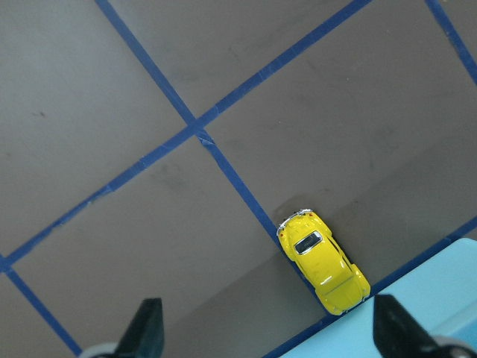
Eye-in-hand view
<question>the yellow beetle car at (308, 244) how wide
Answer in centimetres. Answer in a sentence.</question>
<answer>To fit around the yellow beetle car at (308, 244), the fingers should spread 4.1 cm.</answer>
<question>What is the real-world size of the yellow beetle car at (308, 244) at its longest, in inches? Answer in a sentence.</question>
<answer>At full length, the yellow beetle car at (308, 244) measures close to 4.1 in.</answer>
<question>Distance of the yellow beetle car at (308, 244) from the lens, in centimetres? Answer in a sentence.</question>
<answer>The yellow beetle car at (308, 244) sits 31.2 cm from the camera.</answer>
